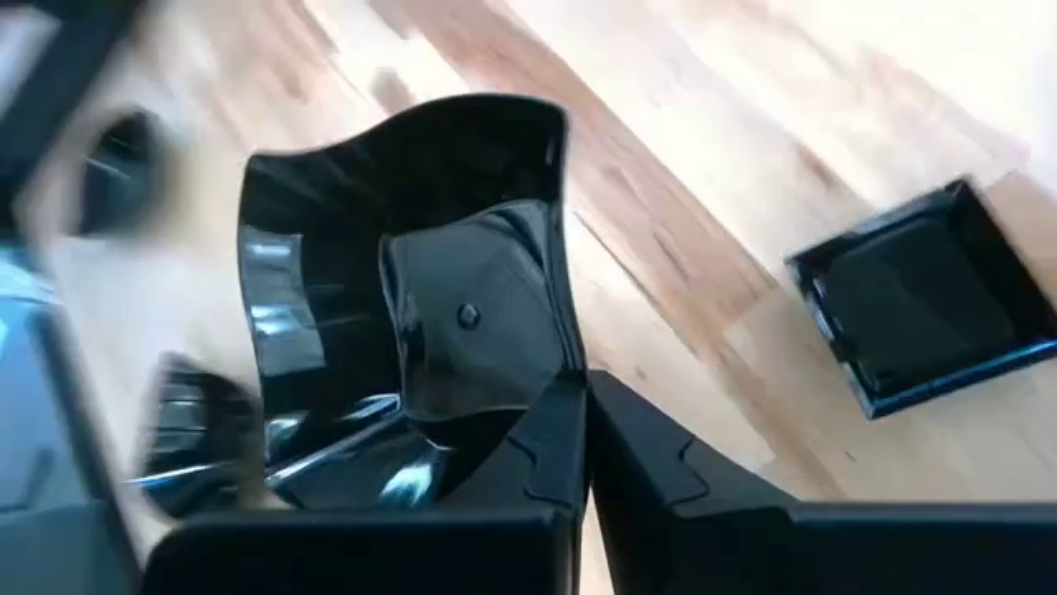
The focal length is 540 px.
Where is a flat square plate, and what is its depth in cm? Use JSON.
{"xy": [925, 314], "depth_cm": 18.3}
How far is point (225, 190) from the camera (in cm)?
35.3
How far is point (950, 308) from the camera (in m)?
0.18
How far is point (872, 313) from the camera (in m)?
0.19
